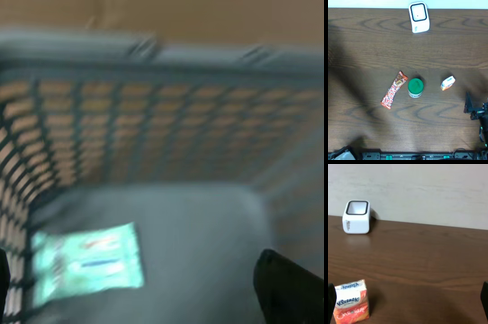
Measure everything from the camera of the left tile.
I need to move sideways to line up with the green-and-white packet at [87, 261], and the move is 5.6 cm to the left.
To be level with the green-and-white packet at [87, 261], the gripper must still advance 22.0 cm.
